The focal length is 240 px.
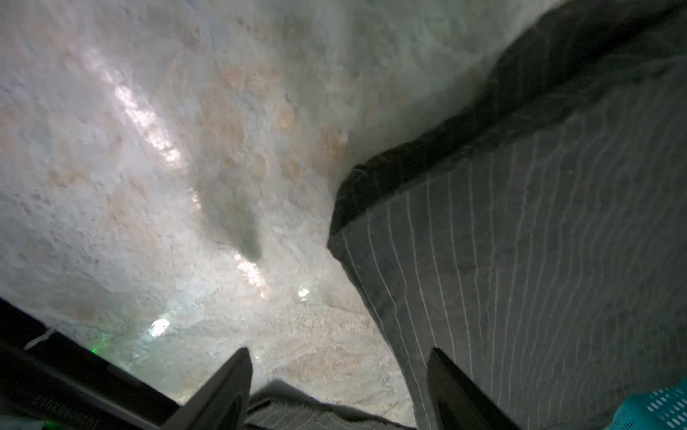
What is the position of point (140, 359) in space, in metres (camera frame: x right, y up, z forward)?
(-0.101, -0.066, 0.122)

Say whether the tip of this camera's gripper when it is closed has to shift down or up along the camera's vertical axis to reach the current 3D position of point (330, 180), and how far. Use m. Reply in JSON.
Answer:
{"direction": "up", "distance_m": 0.067}

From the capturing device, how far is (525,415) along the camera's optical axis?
31.7cm

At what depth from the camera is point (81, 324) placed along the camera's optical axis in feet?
0.34

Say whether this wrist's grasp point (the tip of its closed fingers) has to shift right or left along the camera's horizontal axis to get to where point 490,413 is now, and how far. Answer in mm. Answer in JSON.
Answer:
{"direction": "right", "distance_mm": 41}

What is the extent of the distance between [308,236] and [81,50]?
0.09 meters

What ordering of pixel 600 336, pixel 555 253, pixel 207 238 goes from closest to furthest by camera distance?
pixel 207 238 < pixel 555 253 < pixel 600 336

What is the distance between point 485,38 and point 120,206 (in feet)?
0.48

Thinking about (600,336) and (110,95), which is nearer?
(110,95)

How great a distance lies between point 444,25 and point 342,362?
18.2cm

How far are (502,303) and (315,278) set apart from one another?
14.3 cm

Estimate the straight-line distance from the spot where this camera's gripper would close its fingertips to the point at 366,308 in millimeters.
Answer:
58

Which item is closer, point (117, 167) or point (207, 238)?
point (117, 167)

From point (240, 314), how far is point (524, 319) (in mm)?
216

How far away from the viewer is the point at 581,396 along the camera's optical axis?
0.33 meters

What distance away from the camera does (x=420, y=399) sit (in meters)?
0.21

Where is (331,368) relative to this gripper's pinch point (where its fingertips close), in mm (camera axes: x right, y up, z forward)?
(-4, -46, 75)

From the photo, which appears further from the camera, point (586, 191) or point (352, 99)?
point (586, 191)

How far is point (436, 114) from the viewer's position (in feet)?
0.33

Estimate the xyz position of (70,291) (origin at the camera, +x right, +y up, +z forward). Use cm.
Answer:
(-10.7, -2.6, 9.6)

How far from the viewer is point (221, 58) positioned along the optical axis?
0.07m

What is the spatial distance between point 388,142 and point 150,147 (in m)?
0.09

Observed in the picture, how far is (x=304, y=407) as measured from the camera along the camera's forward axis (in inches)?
6.98

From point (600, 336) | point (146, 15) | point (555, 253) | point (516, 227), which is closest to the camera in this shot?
point (146, 15)

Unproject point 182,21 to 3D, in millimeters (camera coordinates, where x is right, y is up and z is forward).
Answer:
(-45, 53, 69)

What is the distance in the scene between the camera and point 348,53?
0.08 m

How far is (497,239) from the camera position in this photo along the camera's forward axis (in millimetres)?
138
